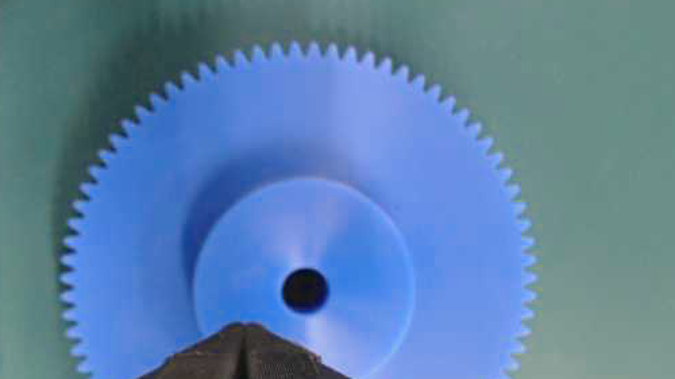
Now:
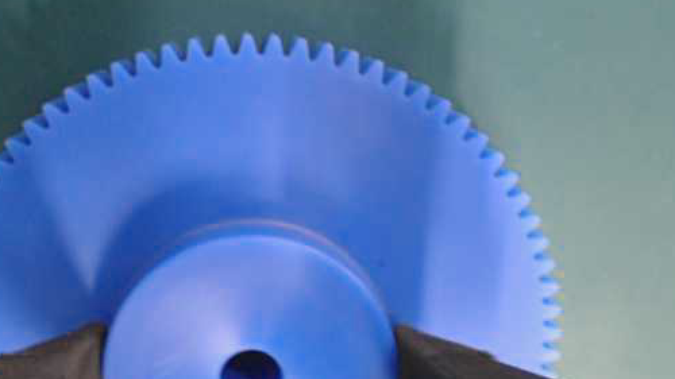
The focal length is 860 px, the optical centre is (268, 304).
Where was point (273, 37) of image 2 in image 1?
[312, 43]
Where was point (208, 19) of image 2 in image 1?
[266, 35]
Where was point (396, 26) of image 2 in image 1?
[397, 35]
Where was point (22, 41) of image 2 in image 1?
[129, 58]
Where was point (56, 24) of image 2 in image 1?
[153, 46]
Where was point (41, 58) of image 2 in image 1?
[142, 70]
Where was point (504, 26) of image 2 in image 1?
[474, 32]
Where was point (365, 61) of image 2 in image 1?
[377, 59]
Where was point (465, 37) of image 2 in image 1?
[447, 41]
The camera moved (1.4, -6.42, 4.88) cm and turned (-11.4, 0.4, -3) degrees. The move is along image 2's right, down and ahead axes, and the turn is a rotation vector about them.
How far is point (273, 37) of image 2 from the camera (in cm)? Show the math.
In image 1: (312, 43)
Lens distortion: small
Without the rotation = (312, 43) rotated by (11.4, -0.4, 3) degrees = (329, -156)
Shift in y = -156 - 37 = -193 px
Pixels from centre = -156 - 304 = -460 px
Depth = (focal length · move down - pixels from centre · move ahead) / shift = (860 · (-6.42) - (-460) · 4.88) / (-193) = (-5521.2 - (-2244.8)) / (-193) = -3276.4 / (-193) = 17.0 cm
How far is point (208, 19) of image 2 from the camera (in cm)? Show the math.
In image 1: (266, 35)
Lens distortion: small
Without the rotation = (266, 35) rotated by (11.4, -0.4, 3) degrees = (280, -168)
Shift in y = -168 - 19 = -187 px
Pixels from centre = -168 - 304 = -472 px
Depth = (focal length · move down - pixels from centre · move ahead) / shift = (860 · (-6.42) - (-472) · 4.88) / (-187) = (-5521.2 - (-2303.36)) / (-187) = -3217.84 / (-187) = 17.2 cm
